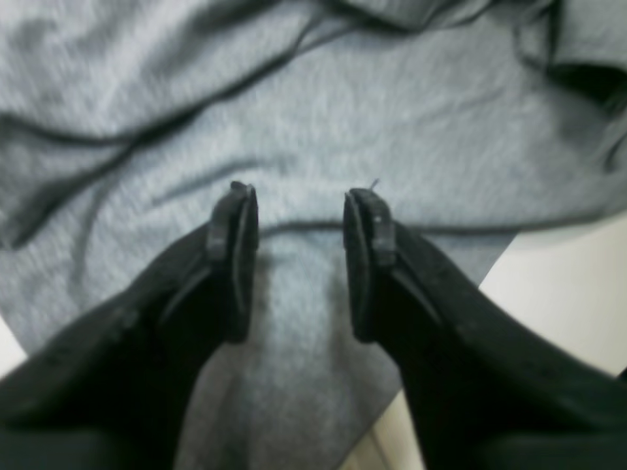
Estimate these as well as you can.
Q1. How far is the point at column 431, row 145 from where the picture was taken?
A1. Approx. 0.213 metres.

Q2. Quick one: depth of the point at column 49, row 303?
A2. Approx. 0.152 metres.

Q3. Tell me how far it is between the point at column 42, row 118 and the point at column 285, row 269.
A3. Approx. 0.127 metres.

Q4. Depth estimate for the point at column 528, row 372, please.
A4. Approx. 0.053 metres.

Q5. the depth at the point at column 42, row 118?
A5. Approx. 0.149 metres.

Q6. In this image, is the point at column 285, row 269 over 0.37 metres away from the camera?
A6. No.

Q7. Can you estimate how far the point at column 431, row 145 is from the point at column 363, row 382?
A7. Approx. 0.139 metres.

